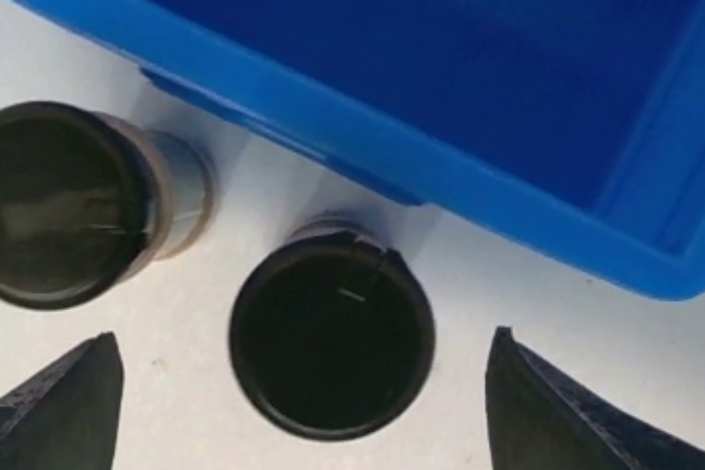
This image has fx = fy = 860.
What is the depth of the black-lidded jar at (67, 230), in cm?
16.8
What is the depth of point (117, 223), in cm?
16.6
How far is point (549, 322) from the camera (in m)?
0.269
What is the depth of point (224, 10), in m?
0.258
